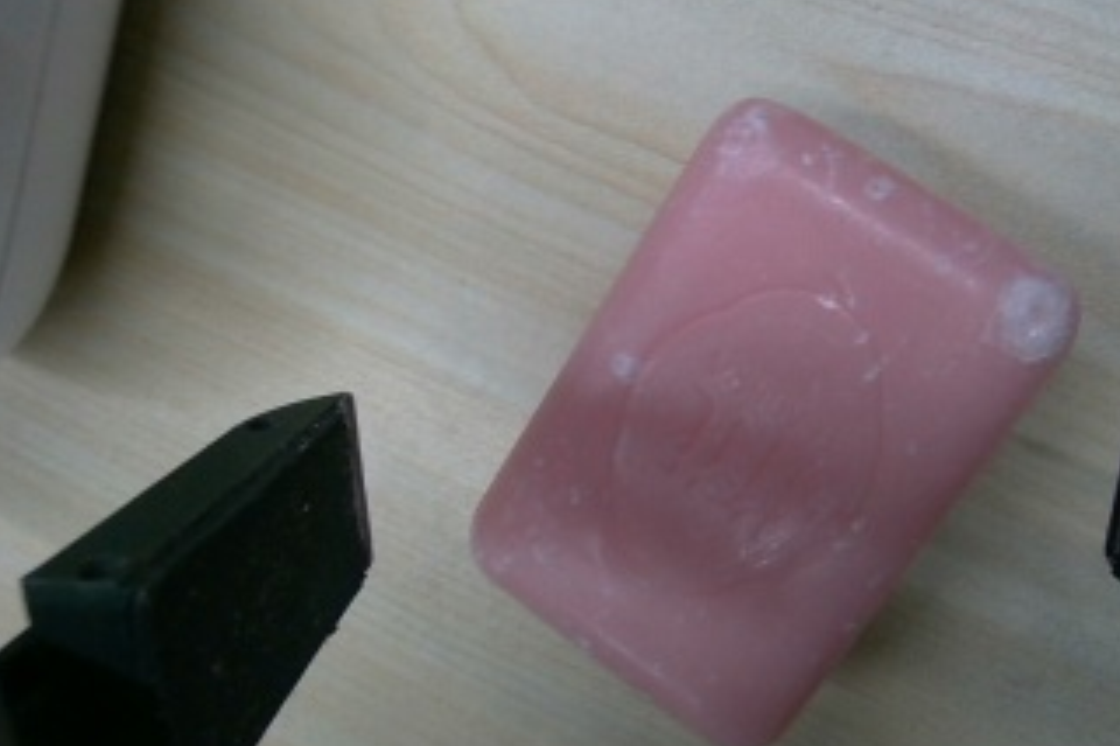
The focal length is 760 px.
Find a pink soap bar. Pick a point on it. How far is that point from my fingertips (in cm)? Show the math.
Where the fingertips would meet: at (727, 415), depth ≈ 11.2 cm
Pink soap bar: at (831, 334), depth ≈ 9.1 cm
Ahead = object depth - fingertip depth = 9.1 - 11.2 = -2.1 cm
Right of the fingertips ≈ 1.1 cm
Down from the fingertips ≈ -1.1 cm
Straight-line distance = √(ahead² + right² + down²) = √((-2.1)² + 1.1² + (-1.1)²) = 2.6 cm
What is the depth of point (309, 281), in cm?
13.9
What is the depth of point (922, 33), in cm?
11.4
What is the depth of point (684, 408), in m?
0.10
